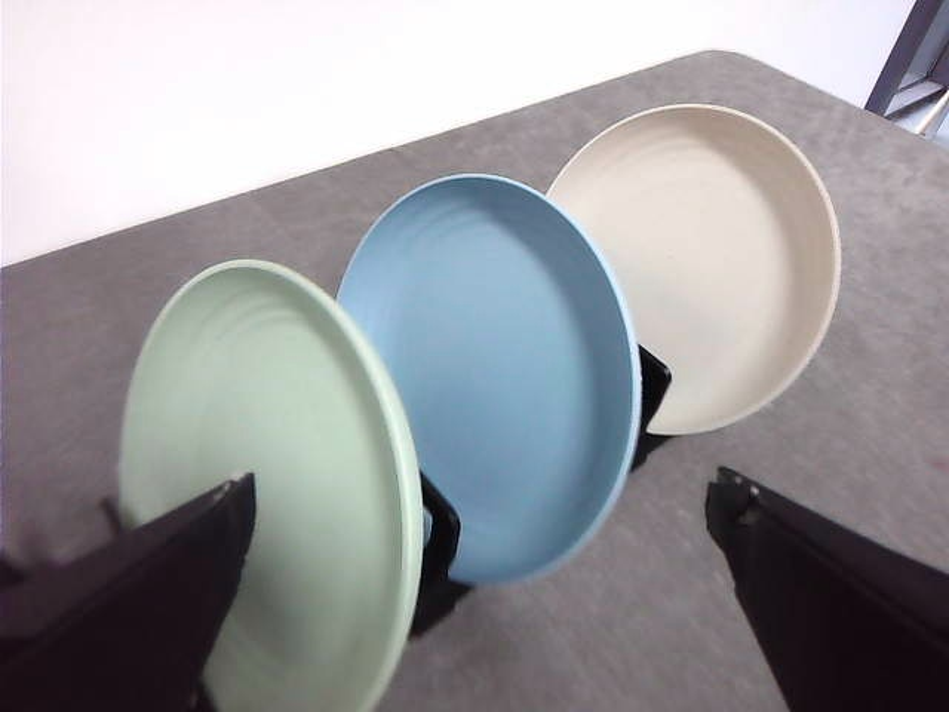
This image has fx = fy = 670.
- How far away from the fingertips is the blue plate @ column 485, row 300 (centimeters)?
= 23.4
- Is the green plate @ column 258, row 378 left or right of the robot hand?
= left
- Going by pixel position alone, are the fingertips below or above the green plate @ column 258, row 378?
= below
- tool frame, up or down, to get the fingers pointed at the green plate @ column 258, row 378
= down
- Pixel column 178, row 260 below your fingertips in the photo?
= no
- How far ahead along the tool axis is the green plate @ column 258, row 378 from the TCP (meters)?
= 0.150
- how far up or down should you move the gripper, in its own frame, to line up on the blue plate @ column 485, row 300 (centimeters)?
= 2.6 down
